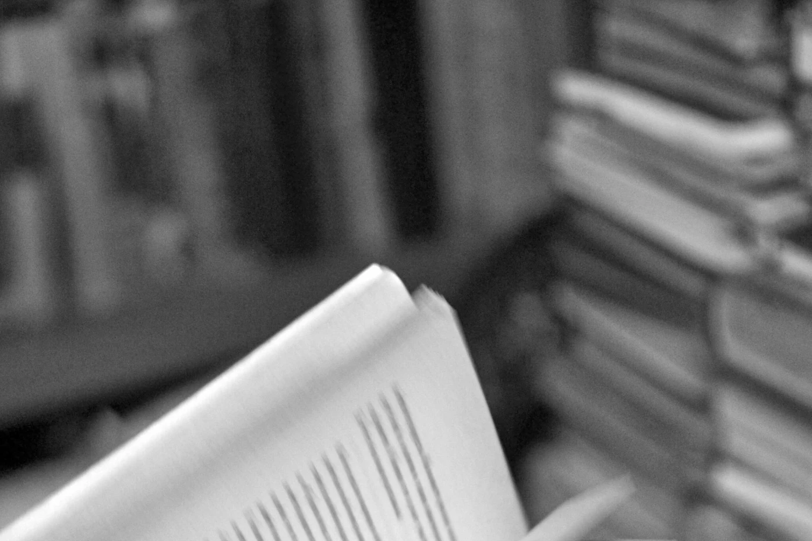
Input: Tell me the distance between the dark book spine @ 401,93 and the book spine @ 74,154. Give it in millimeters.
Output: Approximately 219 millimeters
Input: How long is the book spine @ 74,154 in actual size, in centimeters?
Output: Approximately 19.6 centimeters
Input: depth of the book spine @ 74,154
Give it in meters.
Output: Approximately 1.421 meters
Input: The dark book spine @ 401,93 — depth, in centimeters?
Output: Approximately 144.1 centimeters
